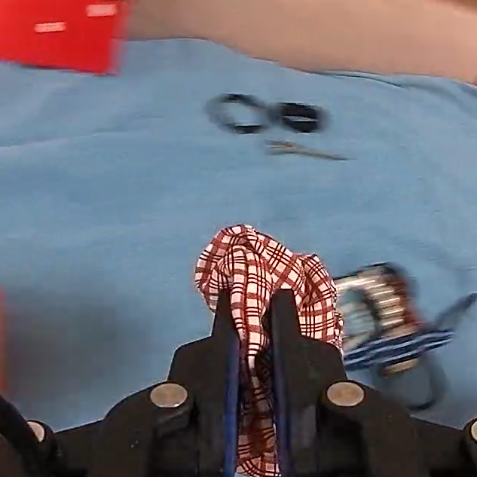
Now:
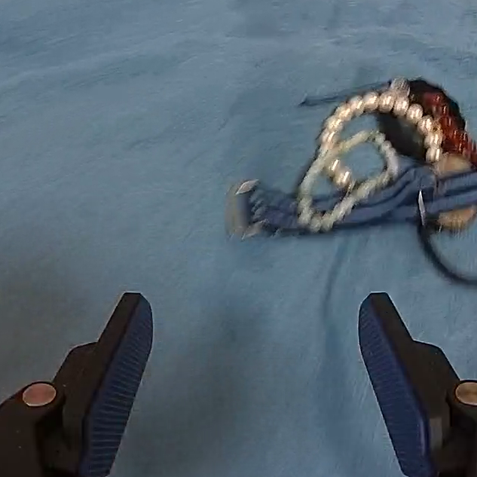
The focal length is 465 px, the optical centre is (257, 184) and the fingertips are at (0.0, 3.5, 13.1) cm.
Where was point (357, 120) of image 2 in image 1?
[342, 294]
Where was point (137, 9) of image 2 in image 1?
[180, 182]
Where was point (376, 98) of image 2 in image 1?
[355, 280]
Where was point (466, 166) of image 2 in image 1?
[412, 330]
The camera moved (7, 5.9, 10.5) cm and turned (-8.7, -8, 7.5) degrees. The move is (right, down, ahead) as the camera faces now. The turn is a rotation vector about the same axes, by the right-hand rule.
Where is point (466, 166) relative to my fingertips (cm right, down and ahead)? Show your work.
In image 1: (412, 330)
Lens distortion: too large to triangulate
Depth by eye ≈ 23.0 cm
Right of the camera ≈ 11.1 cm
Down from the camera ≈ -1.0 cm
Offset = (right, down, depth) − fingertips = (11.1, -1.0, 23.0) − (0.0, 3.5, 13.1) = (11.1, -4.5, 9.9) cm
Between the fingers? no
